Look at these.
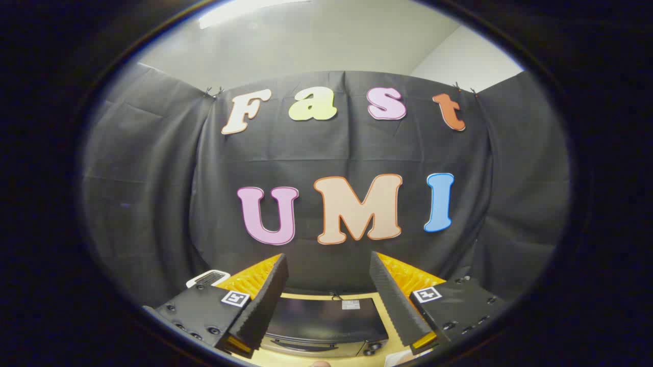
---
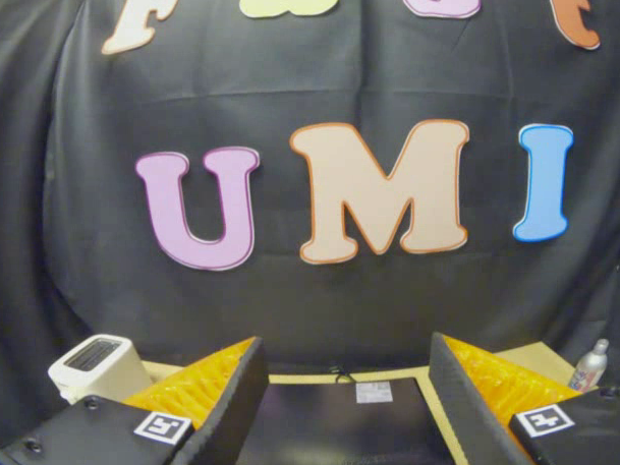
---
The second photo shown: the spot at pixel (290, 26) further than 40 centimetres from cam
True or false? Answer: true
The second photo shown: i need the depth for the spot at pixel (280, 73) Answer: 60.9 centimetres from the camera.
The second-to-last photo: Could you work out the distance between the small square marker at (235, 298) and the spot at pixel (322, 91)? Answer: They're about 89.6 centimetres apart.
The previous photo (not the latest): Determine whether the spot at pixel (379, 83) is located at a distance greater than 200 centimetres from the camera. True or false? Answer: false
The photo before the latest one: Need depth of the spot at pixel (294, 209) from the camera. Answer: It's about 66.6 centimetres away.
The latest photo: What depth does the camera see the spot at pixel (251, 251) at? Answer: The spot at pixel (251, 251) sits about 70.0 centimetres away.
